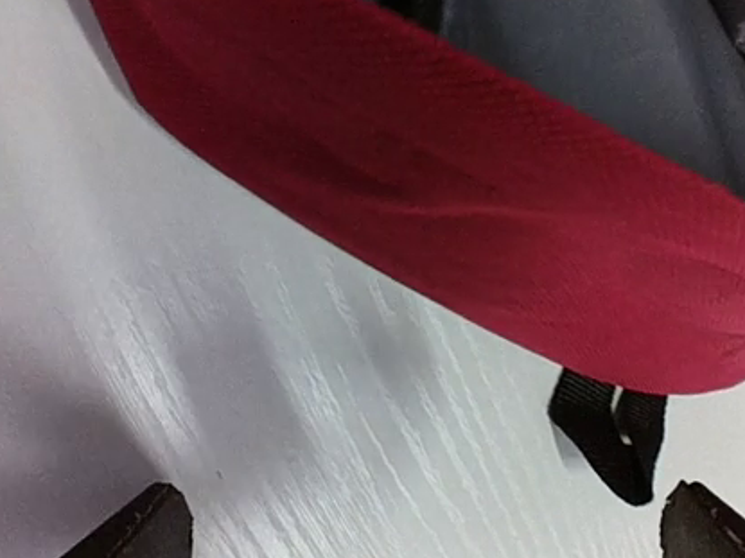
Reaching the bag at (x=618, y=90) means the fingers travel 4.4 centimeters to the right, 5.2 centimeters up and 7.8 centimeters forward.
